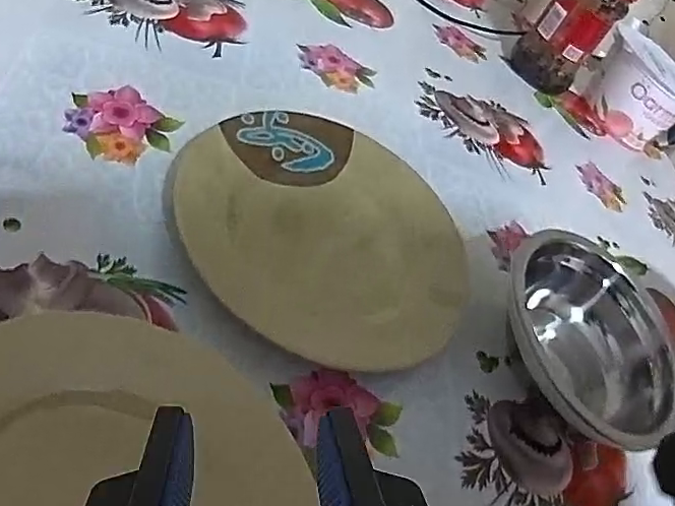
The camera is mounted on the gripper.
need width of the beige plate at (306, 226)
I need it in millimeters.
149 millimeters
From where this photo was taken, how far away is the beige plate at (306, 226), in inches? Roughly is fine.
12 inches
